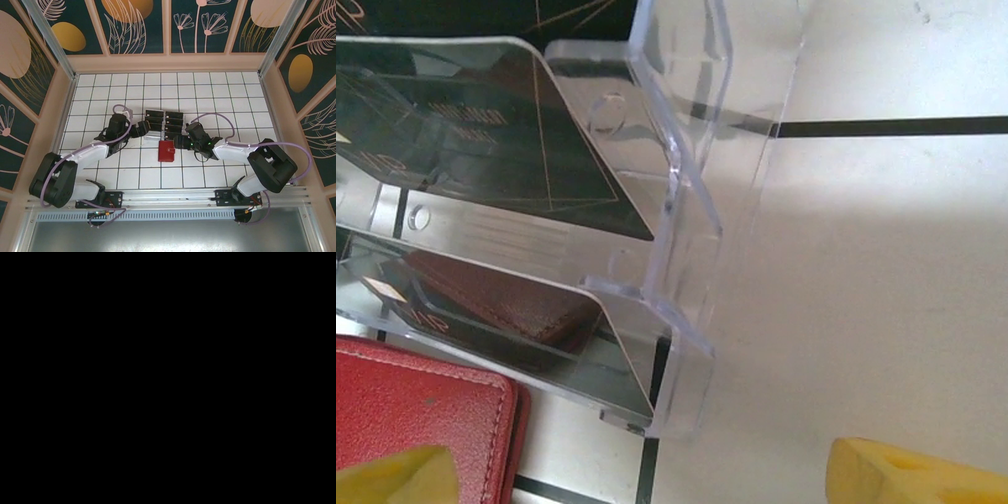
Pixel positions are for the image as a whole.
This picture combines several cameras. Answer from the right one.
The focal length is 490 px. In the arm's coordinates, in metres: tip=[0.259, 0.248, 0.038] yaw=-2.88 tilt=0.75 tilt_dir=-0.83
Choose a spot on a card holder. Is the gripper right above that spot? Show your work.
Card holder: at (408, 414)
Going straight down, the gripper lands at: (685, 449)
Error right in the image ≈ -0.074 m
Error up in the image ≈ 0.009 m
Image right, in the arm's axes = (cos(yaw), sin(yaw)) = (cos(-2.88), sin(-2.88)) = (-0.966, -0.259)
Image up, in the arm's axes = (-sin(yaw), cos(yaw)) = (0.259, -0.966)
Move = error right × image right + error up × image up = -0.074 × (-0.966, -0.259) + 0.009 × (0.259, -0.966) = (0.074, 0.010) m
Target = tip + move = (0.259, 0.248) + (0.074, 0.010) = (0.333, 0.258) m
Distance to move = √(0.074² + 0.010²) = 0.075 m
Lined up (within 0.02 m)? 0.075 ≥ 0.02, so no
